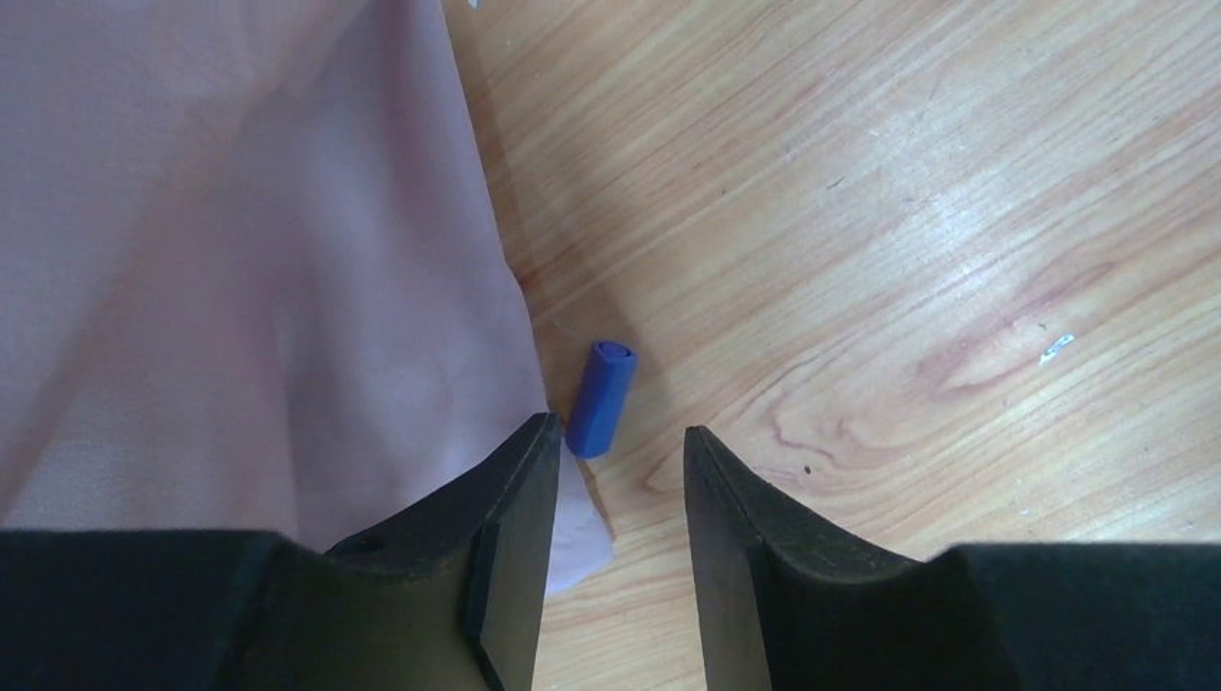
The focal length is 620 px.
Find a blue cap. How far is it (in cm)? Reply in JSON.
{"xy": [612, 359], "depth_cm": 15.9}
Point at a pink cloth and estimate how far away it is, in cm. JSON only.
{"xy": [268, 356], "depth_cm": 14.6}
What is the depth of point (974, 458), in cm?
16.5
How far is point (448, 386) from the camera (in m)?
0.156
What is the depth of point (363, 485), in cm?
16.6
